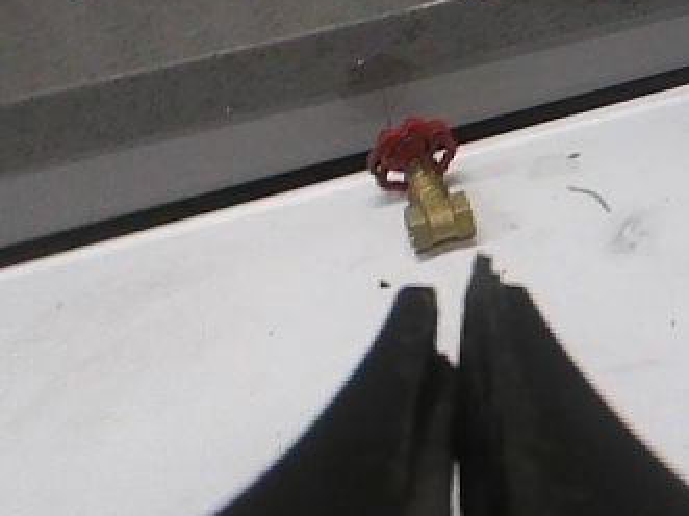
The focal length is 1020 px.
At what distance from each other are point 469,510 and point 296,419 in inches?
14.50

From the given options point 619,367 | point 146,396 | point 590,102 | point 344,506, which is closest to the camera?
point 344,506

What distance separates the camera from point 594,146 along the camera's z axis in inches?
23.53

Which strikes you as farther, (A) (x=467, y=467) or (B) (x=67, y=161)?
(B) (x=67, y=161)

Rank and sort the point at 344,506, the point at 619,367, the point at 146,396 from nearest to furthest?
the point at 344,506
the point at 619,367
the point at 146,396

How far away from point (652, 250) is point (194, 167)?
0.268 m

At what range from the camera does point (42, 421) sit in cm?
50.0

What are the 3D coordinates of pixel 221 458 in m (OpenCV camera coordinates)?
(-0.050, 0.083, 0.456)

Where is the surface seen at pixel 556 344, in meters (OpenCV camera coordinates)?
(0.022, 0.009, 0.107)

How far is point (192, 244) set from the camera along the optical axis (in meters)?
0.595

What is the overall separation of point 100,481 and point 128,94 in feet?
0.696

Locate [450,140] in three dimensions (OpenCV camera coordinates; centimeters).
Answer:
(5.9, -6.6, 57.0)

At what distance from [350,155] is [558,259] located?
16.4 cm

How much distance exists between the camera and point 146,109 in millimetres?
577

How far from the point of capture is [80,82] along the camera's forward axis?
0.566m

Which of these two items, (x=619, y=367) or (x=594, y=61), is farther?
(x=594, y=61)

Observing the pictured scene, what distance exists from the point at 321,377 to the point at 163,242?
162 mm

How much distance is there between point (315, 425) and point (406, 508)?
16mm

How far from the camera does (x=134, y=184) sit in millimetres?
608

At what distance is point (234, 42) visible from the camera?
1.886ft

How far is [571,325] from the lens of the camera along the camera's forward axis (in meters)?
0.476

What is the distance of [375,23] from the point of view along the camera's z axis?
1.874 feet

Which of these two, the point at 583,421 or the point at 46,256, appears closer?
the point at 583,421
